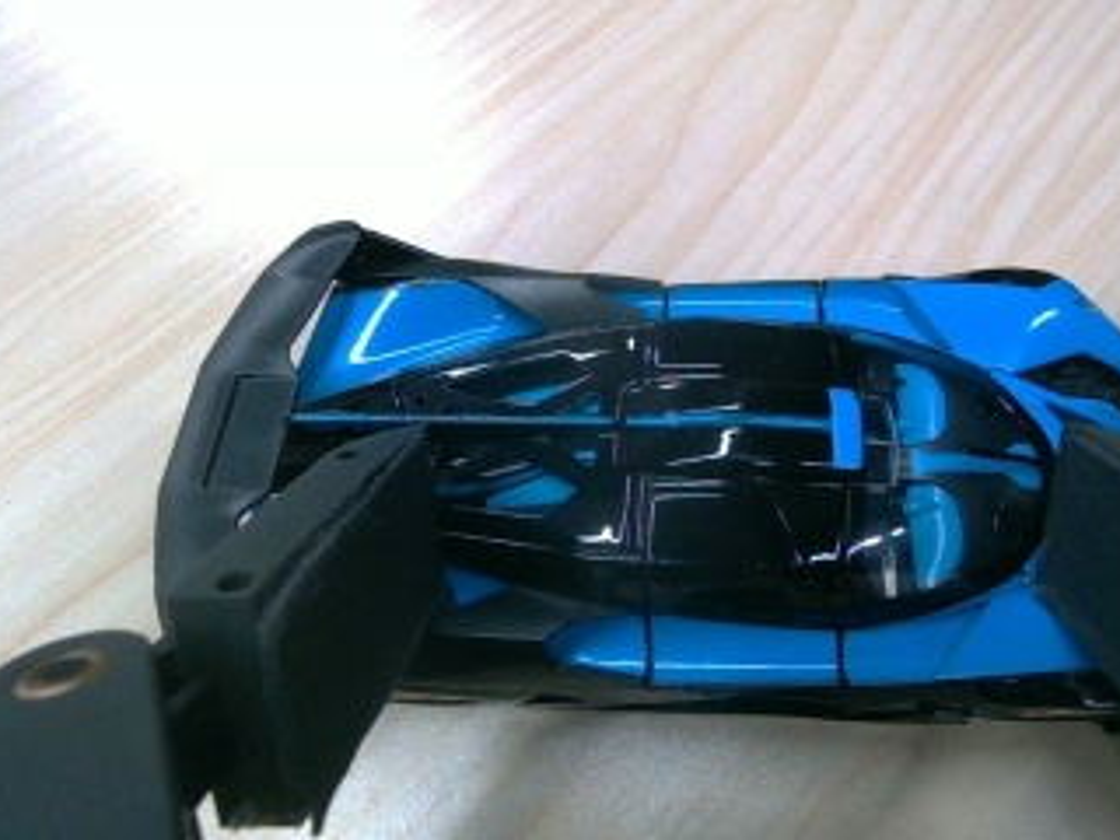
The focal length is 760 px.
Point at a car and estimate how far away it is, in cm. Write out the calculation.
Location: (743, 460)
Opposite edges: (720, 704), (738, 285)
Size in pixels = √((738 - 720)² + (704 - 285)²) = 419 px
Physical size ≈ 6.1 cm
Depth = focal length · physical size / size in pixels = 760 · 6.1 / 419 = 11.1 cm
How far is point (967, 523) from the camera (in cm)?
10.2
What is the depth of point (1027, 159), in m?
0.169
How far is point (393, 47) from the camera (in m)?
0.191
